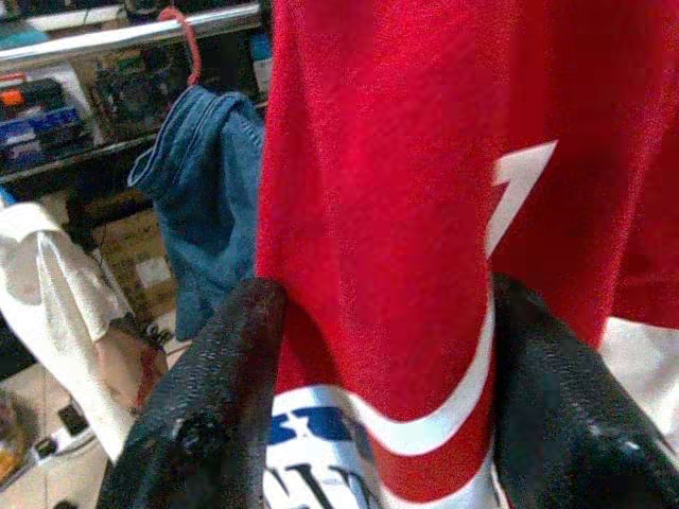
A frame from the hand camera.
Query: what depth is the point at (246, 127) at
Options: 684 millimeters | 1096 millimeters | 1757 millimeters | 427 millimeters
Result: 427 millimeters
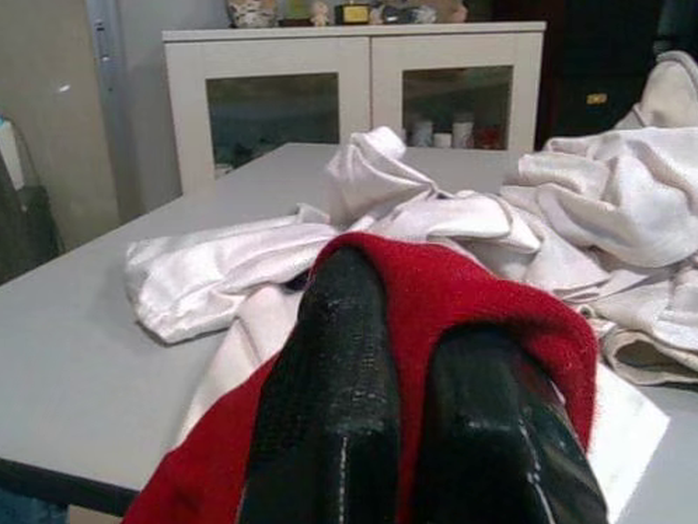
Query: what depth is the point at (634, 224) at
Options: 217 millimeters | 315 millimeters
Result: 315 millimeters
